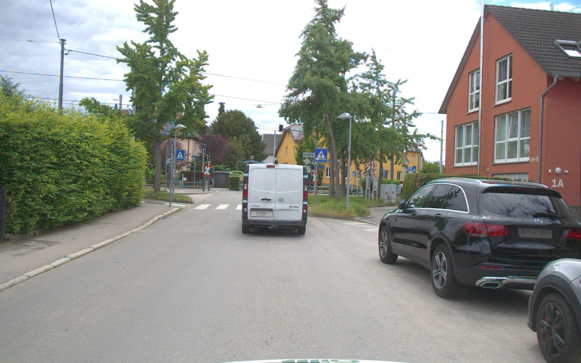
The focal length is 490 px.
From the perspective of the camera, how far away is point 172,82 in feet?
104

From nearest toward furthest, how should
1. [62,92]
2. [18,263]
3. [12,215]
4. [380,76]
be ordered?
[18,263]
[12,215]
[62,92]
[380,76]

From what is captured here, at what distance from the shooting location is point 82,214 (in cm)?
1417

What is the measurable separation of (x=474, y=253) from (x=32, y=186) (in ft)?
33.0

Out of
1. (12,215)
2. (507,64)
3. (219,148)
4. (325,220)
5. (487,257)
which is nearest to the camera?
(487,257)

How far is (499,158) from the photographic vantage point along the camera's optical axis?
23586 millimetres

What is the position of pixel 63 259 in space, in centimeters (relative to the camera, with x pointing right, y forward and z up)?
(-435, 916, -146)

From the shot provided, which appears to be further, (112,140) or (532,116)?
(532,116)

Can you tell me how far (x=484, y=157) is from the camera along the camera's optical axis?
24.7 m

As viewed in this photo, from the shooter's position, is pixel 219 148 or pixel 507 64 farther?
pixel 219 148

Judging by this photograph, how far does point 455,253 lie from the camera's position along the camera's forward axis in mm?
6542

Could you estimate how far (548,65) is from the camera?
64.6ft

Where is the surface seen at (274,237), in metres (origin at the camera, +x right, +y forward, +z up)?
(-0.55, 13.11, -1.52)

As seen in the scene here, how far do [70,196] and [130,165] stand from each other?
503cm

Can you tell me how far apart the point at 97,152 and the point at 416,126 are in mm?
31224

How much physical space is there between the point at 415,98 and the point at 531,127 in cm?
1827

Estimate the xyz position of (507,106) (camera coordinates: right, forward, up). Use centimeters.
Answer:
(988, 2276, 317)

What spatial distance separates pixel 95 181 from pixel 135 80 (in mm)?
15643

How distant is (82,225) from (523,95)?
1850 cm

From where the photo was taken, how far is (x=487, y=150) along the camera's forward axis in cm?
2440

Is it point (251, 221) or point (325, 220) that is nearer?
point (251, 221)

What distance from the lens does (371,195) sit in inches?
1502

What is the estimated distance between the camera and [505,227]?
6.16 meters
